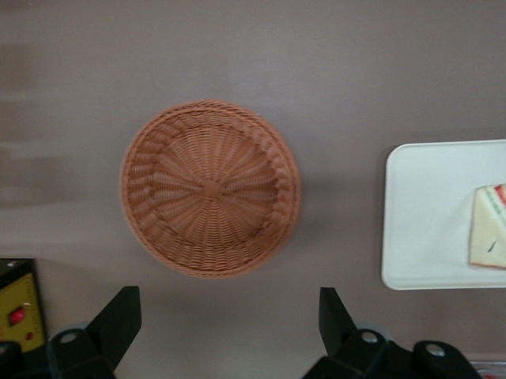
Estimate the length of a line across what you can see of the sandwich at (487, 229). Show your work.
Actual size ~ 14.7 cm
Opposite edges: (487, 186), (487, 266)
Size in the image = 266 - 186 = 80 px
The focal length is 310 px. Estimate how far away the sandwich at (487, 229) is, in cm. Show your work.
Depth = focal length * actual size / size in the image = 310 * 14.7 / 80 = 57.0 cm
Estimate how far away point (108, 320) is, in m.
0.116
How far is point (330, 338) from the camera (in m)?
0.125
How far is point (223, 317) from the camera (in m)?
0.600
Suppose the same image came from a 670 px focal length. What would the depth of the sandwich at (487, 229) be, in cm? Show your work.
Depth = focal length * actual size / size in the image = 670 * 14.7 / 80 = 123.1 cm
